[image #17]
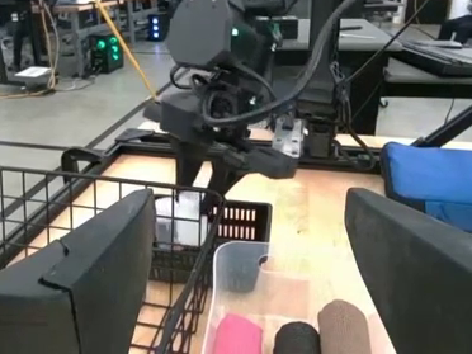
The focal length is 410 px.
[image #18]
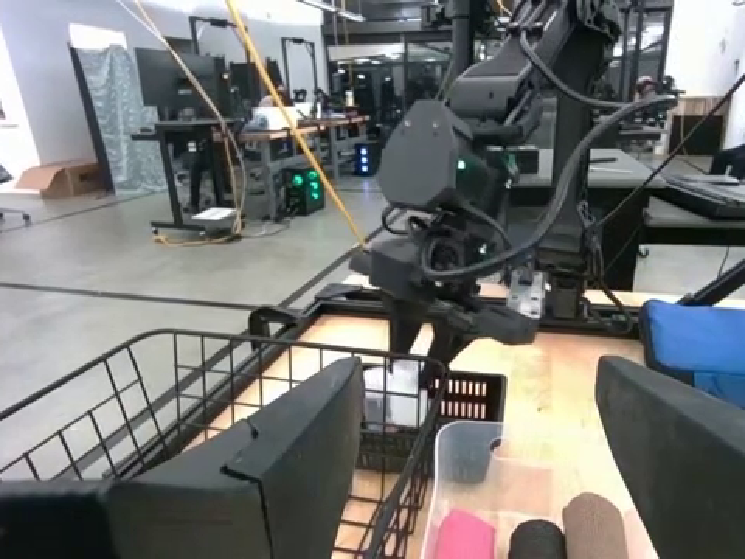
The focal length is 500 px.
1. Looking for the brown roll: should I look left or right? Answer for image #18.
Right
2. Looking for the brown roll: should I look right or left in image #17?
Right
